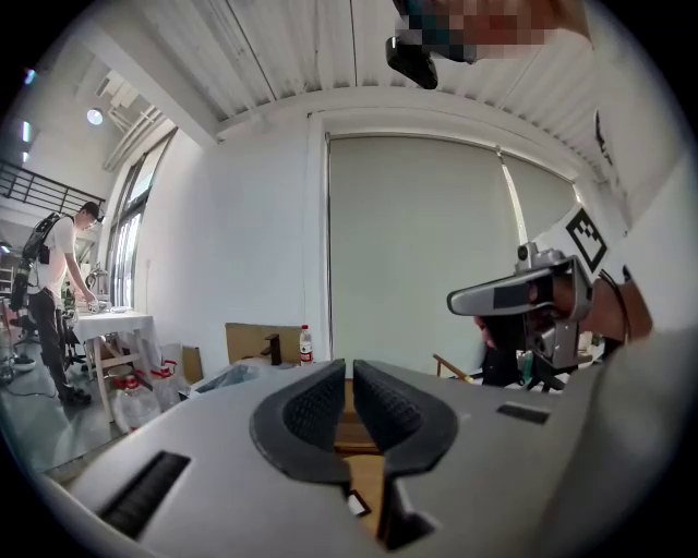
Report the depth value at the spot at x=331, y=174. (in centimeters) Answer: The depth is 122.3 centimeters.
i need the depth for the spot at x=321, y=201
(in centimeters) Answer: 105.2 centimeters, roughly.
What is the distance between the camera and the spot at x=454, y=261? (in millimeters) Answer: 1117 millimeters, roughly.
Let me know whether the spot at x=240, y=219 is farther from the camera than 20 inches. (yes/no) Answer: yes
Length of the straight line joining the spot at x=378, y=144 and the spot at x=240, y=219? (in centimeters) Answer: Roughly 132.4 centimeters in a straight line.
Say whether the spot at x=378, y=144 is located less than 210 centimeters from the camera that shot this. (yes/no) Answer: yes
